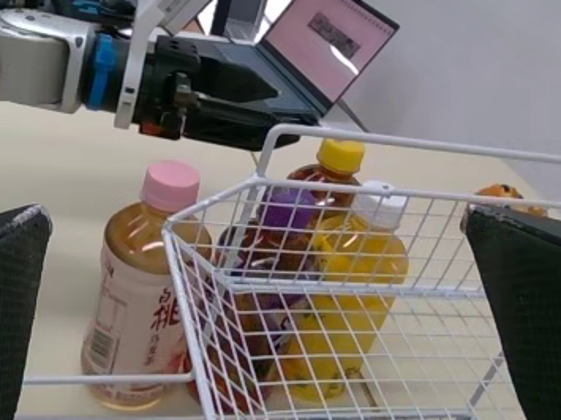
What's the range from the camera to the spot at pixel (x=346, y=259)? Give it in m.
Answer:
~0.367m.
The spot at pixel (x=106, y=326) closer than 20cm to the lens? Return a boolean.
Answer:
False
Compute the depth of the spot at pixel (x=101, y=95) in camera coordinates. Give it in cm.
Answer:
~36.1cm.
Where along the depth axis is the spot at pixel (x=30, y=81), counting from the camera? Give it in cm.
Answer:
~34.5cm.
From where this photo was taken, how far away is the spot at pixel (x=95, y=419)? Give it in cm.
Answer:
~29.9cm.
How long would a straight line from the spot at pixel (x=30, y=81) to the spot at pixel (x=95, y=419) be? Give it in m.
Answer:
~0.191m.
